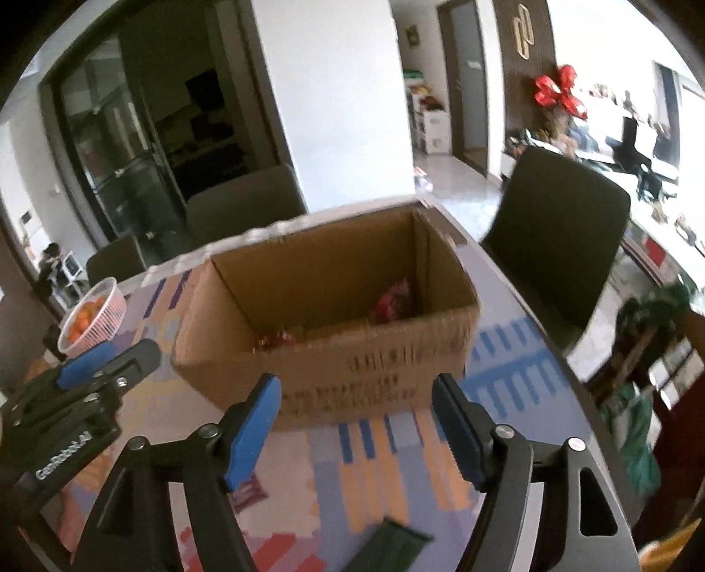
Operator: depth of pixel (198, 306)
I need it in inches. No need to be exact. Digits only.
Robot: 9
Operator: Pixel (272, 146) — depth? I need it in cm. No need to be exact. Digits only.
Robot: 119
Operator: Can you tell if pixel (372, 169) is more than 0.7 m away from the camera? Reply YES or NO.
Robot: YES
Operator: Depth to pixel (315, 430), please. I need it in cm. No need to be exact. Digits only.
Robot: 27
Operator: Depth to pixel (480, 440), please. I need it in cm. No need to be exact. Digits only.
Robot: 7
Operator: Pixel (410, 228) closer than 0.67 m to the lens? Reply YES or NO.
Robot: YES
